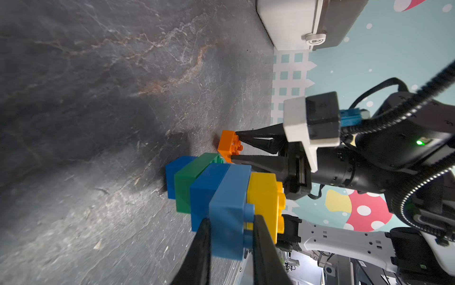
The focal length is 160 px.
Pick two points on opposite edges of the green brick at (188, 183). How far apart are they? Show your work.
Actual size ≈ 5.6 cm
Edge pixels: (175, 203), (209, 153)
Size in the image = √((209 − 175)² + (203 − 153)²) = 60 px
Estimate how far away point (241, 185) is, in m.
0.102
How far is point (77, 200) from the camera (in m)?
0.093
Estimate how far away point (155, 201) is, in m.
0.147
